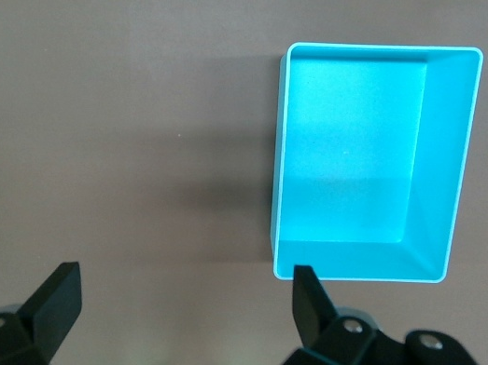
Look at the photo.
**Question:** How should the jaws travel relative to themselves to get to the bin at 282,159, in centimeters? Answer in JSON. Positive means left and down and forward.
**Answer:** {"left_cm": -10.3, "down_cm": -0.2, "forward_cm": 30.9}

